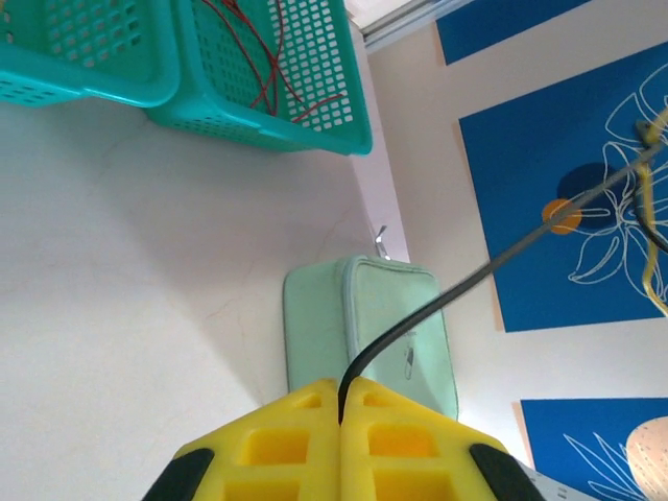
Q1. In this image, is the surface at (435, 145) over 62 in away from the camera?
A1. no

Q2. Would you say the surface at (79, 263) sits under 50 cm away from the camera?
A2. yes

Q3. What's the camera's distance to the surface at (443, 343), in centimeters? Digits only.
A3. 58

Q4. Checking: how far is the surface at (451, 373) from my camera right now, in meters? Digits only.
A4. 0.58

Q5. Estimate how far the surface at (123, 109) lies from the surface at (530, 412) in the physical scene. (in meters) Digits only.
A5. 0.78

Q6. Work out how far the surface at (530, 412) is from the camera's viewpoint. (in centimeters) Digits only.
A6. 74

